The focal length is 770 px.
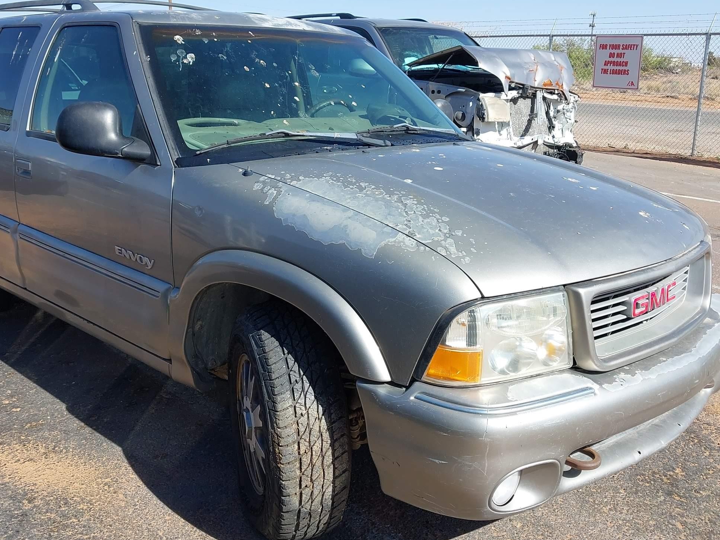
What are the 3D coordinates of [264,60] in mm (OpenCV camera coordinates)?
(-438, -962, 3519)

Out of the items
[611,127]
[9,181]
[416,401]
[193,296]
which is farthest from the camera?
[611,127]

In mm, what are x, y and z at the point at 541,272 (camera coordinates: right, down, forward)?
(547, 7, 2364)

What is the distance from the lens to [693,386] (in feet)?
8.90

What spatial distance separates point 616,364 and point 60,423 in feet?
8.28

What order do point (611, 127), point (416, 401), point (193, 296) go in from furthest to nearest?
point (611, 127)
point (193, 296)
point (416, 401)

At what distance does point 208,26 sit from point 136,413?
1876 mm

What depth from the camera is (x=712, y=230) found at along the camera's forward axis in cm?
782

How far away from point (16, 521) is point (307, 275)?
59.0 inches

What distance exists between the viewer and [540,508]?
3069 mm

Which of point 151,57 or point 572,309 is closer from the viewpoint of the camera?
point 572,309

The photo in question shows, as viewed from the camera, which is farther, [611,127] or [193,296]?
[611,127]

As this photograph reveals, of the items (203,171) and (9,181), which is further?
(9,181)

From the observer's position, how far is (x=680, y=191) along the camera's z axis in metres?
10.3

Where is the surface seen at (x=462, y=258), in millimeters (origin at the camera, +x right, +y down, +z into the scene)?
(305, -34, 2319)

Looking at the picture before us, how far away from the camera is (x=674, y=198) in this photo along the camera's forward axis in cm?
976

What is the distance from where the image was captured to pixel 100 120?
2.94 m

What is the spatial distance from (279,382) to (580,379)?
938mm

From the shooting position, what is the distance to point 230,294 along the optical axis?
3.03m

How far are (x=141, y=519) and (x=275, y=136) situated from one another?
161 centimetres

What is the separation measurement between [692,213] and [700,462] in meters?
1.07

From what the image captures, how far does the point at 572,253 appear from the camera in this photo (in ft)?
8.12

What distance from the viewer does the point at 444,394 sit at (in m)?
2.27
